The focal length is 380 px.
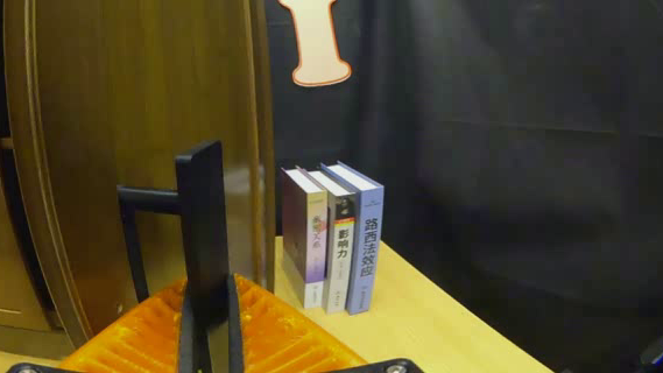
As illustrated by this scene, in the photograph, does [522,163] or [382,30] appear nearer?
[522,163]

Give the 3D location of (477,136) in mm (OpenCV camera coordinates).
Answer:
(343, -108, 820)

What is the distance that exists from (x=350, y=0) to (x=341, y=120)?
41.5cm

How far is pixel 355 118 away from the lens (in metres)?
1.14

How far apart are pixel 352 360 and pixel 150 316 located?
0.07 meters

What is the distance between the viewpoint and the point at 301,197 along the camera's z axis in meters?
0.61

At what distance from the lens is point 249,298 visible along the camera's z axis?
13.0 centimetres

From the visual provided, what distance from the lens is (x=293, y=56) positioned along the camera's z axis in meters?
1.01

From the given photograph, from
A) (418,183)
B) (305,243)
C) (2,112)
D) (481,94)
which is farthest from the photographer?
(418,183)

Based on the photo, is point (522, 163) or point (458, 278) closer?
point (522, 163)

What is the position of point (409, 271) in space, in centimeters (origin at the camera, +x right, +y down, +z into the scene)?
(17.0, 20.0, 75.6)

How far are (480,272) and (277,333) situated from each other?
0.88 metres

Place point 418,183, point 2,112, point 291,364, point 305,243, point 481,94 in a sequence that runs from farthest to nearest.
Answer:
point 418,183, point 481,94, point 305,243, point 2,112, point 291,364

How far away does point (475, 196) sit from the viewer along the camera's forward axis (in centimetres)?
84.6

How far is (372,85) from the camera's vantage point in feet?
3.62

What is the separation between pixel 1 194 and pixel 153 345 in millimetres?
336

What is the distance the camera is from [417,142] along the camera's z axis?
978 mm

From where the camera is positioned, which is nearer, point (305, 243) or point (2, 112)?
point (2, 112)

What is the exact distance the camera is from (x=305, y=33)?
39.32 inches

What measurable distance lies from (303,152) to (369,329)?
67.7 cm

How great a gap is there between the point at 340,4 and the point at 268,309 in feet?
3.58

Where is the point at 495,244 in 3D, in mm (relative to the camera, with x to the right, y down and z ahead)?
(398, 169, 826)

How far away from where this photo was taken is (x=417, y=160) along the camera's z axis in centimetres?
98.3
